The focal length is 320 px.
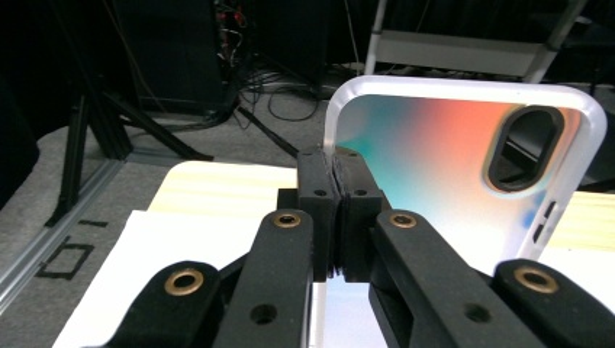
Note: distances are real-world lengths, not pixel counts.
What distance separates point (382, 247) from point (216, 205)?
0.277 m

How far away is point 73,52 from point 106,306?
39.83 inches

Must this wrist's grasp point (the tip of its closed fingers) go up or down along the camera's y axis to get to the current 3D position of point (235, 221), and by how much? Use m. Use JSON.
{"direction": "down", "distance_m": 0.036}

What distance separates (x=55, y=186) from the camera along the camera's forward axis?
1126 millimetres

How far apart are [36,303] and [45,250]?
0.173 meters

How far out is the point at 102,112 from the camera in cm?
110.6

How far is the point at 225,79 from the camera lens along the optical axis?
1520mm

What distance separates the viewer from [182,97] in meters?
1.404

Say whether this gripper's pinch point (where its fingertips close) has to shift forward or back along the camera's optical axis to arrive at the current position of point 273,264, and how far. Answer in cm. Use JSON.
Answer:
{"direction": "back", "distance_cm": 5.2}

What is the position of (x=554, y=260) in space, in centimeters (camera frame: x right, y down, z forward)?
(21.8, 7.6, 27.4)

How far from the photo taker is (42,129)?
112.9 cm

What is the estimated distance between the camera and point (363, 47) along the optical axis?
1658mm

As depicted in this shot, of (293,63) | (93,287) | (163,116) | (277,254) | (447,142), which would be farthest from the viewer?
(293,63)

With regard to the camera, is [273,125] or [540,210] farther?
[273,125]

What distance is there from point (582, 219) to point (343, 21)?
1464mm

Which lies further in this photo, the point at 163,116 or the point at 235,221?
the point at 163,116

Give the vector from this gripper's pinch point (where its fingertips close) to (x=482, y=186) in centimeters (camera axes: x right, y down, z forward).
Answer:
(6.8, -0.2, 2.4)

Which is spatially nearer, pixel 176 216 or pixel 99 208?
pixel 176 216

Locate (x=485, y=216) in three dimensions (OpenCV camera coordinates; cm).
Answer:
(8.5, 2.0, 14.8)

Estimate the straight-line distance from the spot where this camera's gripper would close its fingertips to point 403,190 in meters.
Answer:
0.044

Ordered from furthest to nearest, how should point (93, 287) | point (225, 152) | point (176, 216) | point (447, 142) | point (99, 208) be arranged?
point (225, 152) → point (99, 208) → point (176, 216) → point (93, 287) → point (447, 142)

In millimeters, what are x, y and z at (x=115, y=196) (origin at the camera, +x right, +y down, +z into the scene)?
(-690, 83, 1128)

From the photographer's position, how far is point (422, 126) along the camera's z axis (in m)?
0.120

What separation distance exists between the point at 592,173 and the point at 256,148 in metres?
1.075

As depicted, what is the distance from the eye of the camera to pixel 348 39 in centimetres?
164.7

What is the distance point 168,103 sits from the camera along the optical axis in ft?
4.625

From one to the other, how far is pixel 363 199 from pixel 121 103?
1.256m
